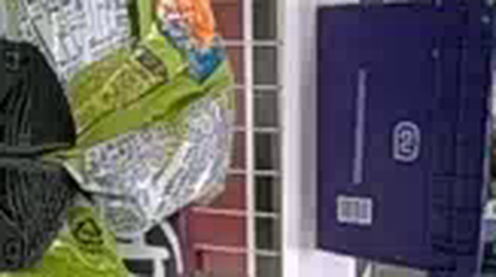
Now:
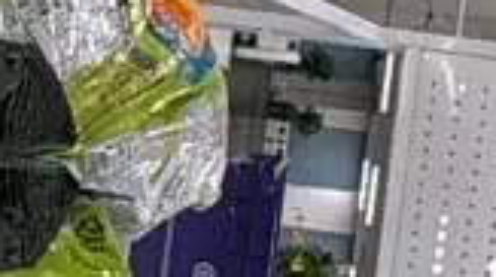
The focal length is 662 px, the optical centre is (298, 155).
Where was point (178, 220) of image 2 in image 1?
[370, 73]
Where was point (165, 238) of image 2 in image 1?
[358, 96]
